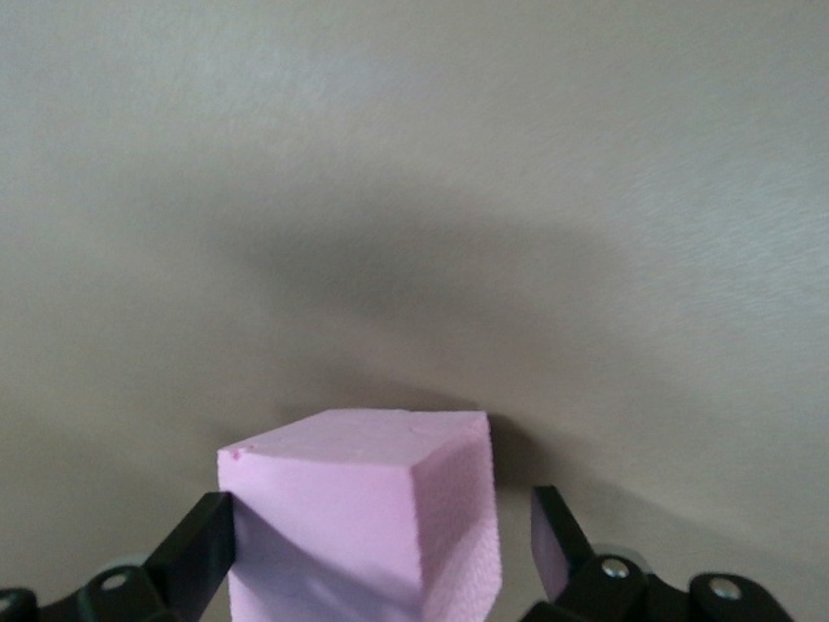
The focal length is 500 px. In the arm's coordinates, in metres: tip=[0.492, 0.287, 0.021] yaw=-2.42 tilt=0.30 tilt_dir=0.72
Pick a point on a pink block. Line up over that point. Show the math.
Pink block: at (367, 521)
Where the gripper would land: (384, 495)
Gap right in the image ≈ 0.010 m, after correcting for the viewing angle (in raw pixels, the point is left of the landing spot)
Gap up in the image ≈ 0.013 m, after correcting for the viewing angle (in raw pixels, the point is below the landing spot)
Image right, in the arm's axes = (cos(yaw), sin(yaw)) = (cos(-2.42), sin(-2.42)) = (-0.751, -0.661)
Image up, in the arm's axes = (-sin(yaw), cos(yaw)) = (0.661, -0.751)
Move = gap right · image right + gap up · image up = 0.010 · (-0.751, -0.661) + 0.013 · (0.661, -0.751) = (0.001, -0.016) m
Target = tip + move = (0.492, 0.287) + (0.001, -0.016) = (0.493, 0.271) m
Distance to move = √(0.001² + (-0.016)²) = 0.016 m
Lined up before the move (within 0.02 m)? 0.016 < 0.02, so yes
